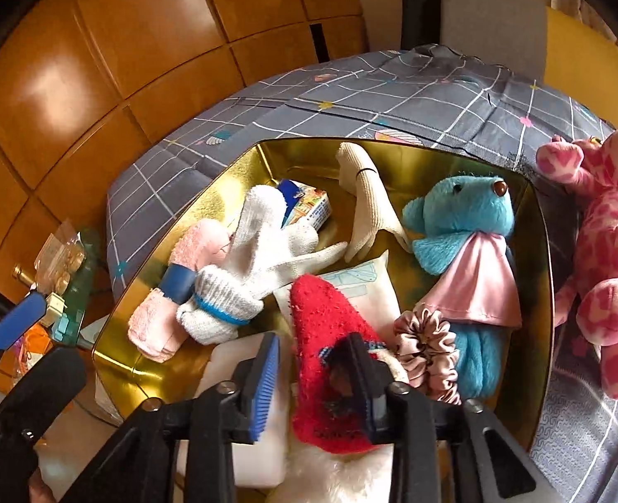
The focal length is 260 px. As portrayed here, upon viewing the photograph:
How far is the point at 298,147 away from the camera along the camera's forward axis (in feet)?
0.806

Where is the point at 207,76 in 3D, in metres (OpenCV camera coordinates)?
(-0.326, -0.576, 0.637)

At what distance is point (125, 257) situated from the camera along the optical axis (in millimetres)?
283

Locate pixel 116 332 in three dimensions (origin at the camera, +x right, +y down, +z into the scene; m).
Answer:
(-0.159, 0.062, 0.157)

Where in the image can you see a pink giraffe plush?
(607, 251)

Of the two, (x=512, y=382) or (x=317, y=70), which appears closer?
(x=512, y=382)

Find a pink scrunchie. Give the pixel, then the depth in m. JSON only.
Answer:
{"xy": [425, 351], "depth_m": 0.105}

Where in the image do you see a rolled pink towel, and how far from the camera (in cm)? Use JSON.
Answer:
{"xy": [173, 297], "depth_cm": 17.2}

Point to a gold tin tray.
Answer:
(541, 280)

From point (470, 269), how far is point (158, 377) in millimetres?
244

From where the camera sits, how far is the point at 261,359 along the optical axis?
0.094m

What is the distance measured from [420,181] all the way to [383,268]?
111 mm

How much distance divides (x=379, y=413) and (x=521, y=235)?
16.7 cm

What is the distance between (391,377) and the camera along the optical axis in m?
0.079

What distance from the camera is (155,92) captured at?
54.9 cm

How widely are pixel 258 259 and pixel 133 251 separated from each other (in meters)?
0.244

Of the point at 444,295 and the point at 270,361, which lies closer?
the point at 270,361

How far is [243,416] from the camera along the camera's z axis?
64 mm

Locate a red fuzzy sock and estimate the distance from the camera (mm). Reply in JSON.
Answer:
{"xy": [322, 342], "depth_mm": 108}

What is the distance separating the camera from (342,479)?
0.076 meters

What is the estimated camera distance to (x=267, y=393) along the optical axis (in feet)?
0.272

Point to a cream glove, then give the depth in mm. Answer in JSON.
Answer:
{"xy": [363, 197], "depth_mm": 171}

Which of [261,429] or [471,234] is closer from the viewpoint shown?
[261,429]
